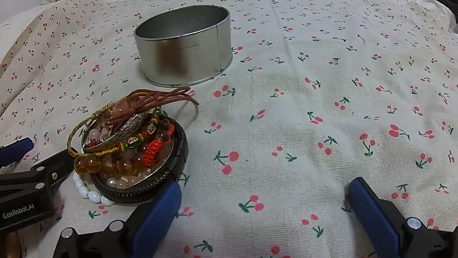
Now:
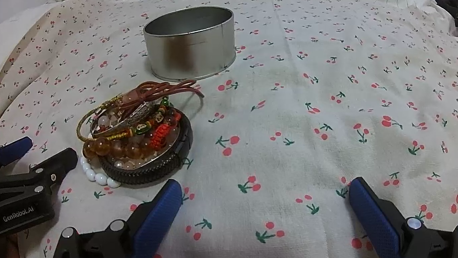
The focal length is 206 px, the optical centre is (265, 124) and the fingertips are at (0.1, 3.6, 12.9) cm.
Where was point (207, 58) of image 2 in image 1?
[202, 61]
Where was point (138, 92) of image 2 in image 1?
[129, 102]
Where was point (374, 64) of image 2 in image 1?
[378, 64]
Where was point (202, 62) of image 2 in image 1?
[196, 66]
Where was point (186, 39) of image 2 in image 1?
[179, 42]
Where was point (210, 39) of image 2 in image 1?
[204, 42]
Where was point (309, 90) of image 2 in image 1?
[311, 96]
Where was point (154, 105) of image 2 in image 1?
[147, 115]
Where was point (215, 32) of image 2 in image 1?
[210, 34]
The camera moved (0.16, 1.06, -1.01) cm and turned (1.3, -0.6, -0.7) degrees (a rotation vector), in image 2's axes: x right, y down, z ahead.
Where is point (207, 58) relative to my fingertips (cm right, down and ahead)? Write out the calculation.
Match in image 1: (202, 61)
Lens distortion: small
With the camera's turn undone = (202, 61) rotated by (-1.3, 0.6, 0.7) degrees = (205, 66)
Disparity in y = 66 - 58 = 8 px, too small to triangulate
Depth ≈ 17.8 cm
Right of the camera ≈ -5.3 cm
Down from the camera ≈ -6.2 cm
From the fingertips = (right, down, depth) - fingertips = (-5.3, -6.2, 17.8) - (0.1, 3.6, 12.9) = (-5.4, -9.8, 4.9) cm
Is that point where the fingertips would close? no
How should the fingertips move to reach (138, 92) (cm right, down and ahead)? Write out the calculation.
Match in image 1: (129, 102)
Lens distortion: too large to triangulate
Depth ≈ 13.6 cm
Right of the camera ≈ -9.8 cm
Down from the camera ≈ -2.5 cm
From the fingertips = (right, down, depth) - fingertips = (-9.8, -2.5, 13.6) - (0.1, 3.6, 12.9) = (-9.9, -6.1, 0.7) cm
Is that point where the fingertips would close? no
